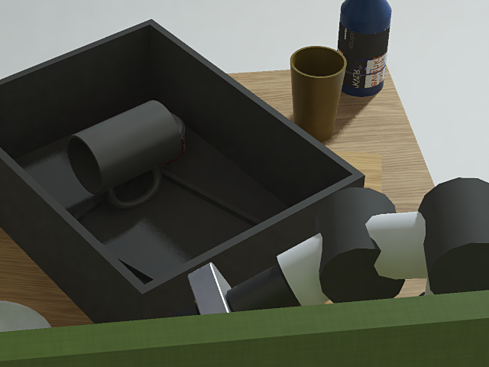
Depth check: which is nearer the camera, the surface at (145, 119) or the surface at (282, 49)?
The surface at (145, 119)

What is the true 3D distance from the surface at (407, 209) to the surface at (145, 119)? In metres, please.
0.33 meters

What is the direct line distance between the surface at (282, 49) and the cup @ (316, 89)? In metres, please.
1.54 meters

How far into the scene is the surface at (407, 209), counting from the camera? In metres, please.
1.51 meters

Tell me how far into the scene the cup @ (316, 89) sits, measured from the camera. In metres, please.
1.54 meters

